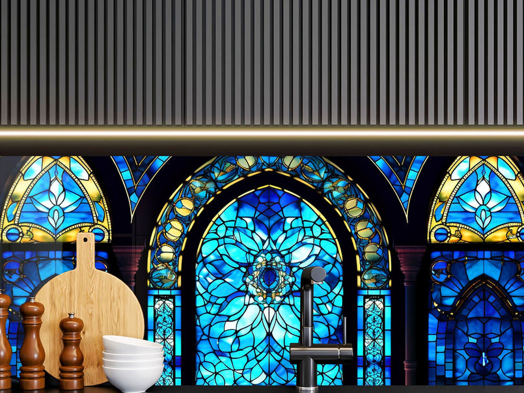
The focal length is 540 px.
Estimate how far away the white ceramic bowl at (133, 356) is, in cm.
158.8
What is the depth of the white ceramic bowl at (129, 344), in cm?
159.3
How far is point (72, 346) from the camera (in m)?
1.660
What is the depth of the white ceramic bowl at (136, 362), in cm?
158.7
